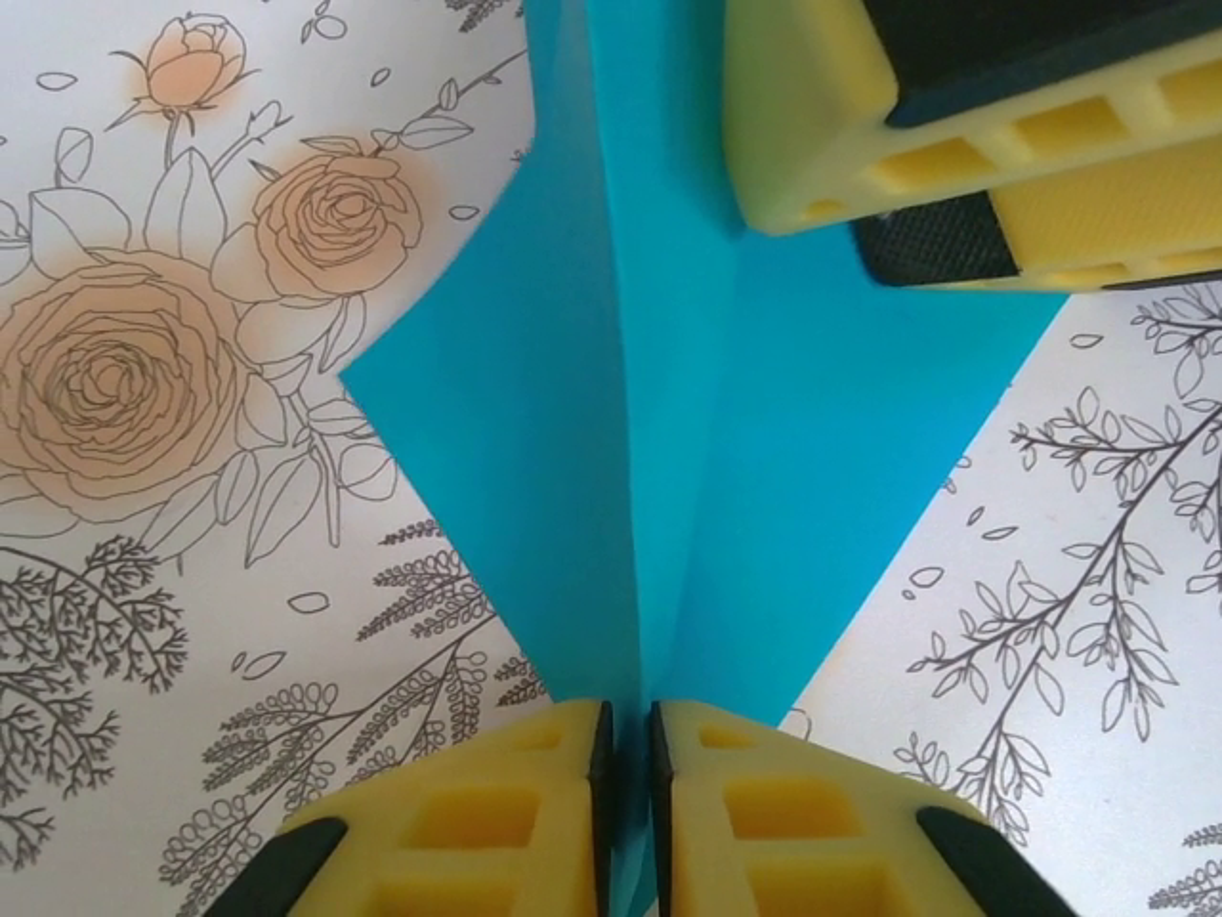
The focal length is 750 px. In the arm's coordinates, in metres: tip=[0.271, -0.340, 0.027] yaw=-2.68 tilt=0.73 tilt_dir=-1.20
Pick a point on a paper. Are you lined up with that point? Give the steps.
Paper: at (764, 440)
Spot straight below the gripper: (627, 727)
Error right in the image ≈ 0.022 m
Error up in the image ≈ 0.040 m
Image right, in the arm's axes = (cos(yaw), sin(yaw)) = (cos(-2.68), sin(-2.68)) = (-0.895, -0.445)
Image up, in the arm's axes = (-sin(yaw), cos(yaw)) = (0.445, -0.895)
Move = error right * image right + error up * image up = 0.022 * (-0.895, -0.445) + 0.040 * (0.445, -0.895) = (-0.002, -0.046) m
Target = tip + move = (0.271, -0.340) + (-0.002, -0.046) = (0.269, -0.386) m
Length of the move = sqrt((-0.002)^2 + (-0.046)^2) = 0.046 m
Lined up (within 0.02 m)? 0.046 >= 0.02, so no
